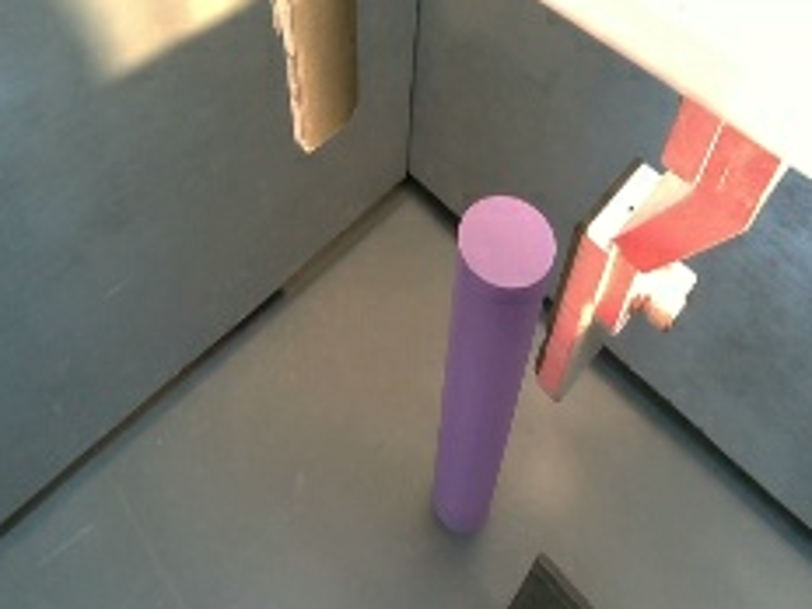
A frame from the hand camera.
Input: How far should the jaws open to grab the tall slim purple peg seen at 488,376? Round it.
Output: 3 cm.
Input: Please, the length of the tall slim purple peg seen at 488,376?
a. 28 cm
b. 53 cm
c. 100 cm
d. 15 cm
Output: d
